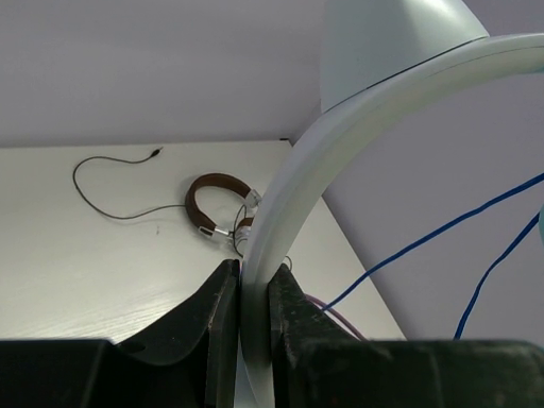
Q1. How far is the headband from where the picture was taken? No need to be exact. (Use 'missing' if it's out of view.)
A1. about 11 centimetres

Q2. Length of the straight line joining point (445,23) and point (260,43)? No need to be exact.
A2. about 67 centimetres

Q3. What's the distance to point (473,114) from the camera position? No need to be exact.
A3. about 77 centimetres

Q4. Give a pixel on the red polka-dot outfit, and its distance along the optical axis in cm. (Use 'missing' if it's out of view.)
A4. missing

